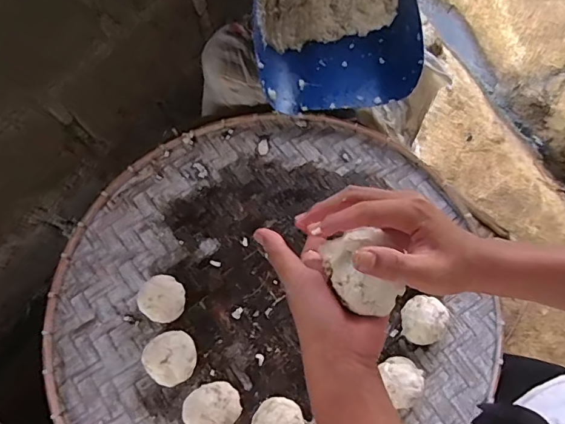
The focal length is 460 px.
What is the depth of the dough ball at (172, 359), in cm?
72.1
